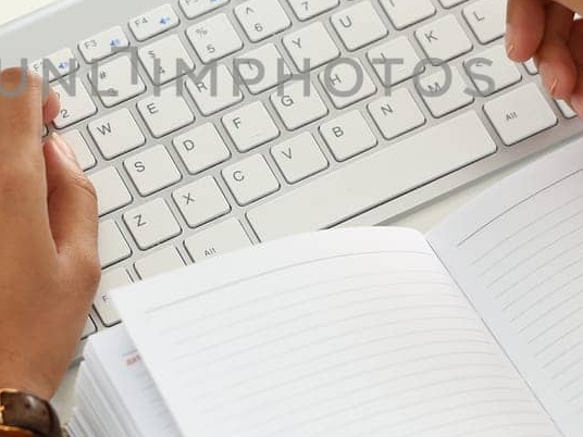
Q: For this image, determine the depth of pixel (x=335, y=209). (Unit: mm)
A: 705 mm
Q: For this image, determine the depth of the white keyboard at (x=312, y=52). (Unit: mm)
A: 726 mm
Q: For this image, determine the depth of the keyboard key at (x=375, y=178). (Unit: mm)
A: 710 mm
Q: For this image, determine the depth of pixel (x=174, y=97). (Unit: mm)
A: 717 mm
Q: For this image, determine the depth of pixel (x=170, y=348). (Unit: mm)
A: 646 mm
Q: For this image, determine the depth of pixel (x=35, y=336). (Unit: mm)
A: 679 mm
